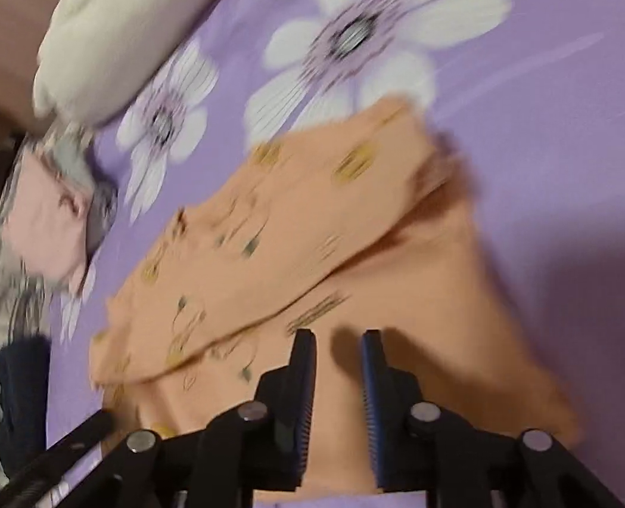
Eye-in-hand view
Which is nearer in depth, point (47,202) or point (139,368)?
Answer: point (139,368)
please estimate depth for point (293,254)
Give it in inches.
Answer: 6.9 inches
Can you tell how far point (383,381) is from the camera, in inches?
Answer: 3.6 inches
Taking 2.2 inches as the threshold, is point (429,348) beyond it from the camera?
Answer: yes
